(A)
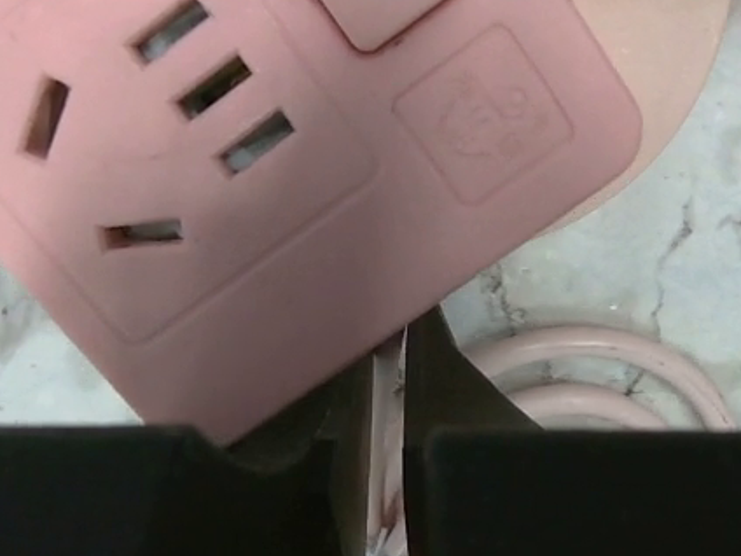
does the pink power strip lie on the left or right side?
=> left
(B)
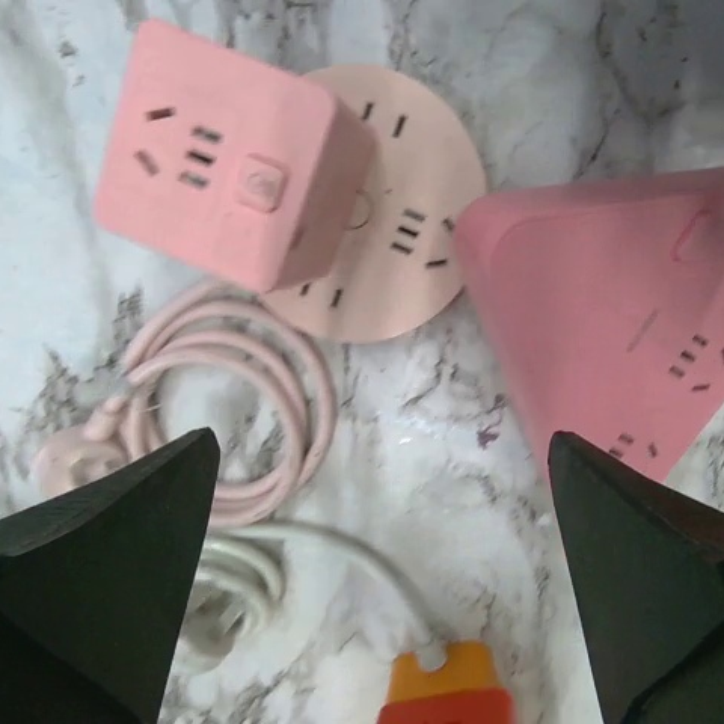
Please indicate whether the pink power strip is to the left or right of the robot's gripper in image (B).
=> right
